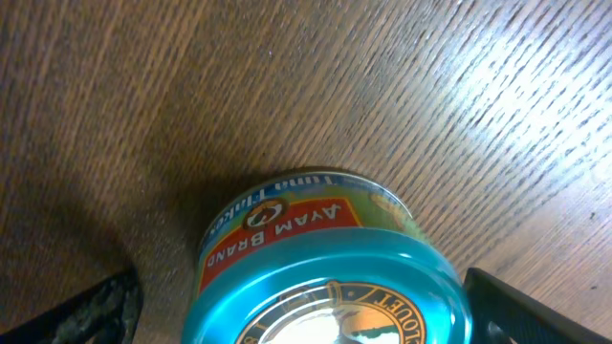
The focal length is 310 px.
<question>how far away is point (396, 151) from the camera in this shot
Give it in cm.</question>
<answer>Roughly 9 cm</answer>
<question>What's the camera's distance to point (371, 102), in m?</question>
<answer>Roughly 0.08 m</answer>
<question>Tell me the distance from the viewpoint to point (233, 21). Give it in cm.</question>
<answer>Roughly 7 cm</answer>
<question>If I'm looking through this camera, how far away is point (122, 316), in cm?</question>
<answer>Roughly 8 cm</answer>
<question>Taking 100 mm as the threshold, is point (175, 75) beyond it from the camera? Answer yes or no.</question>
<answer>No</answer>
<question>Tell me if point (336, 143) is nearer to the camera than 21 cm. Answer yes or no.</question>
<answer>Yes</answer>
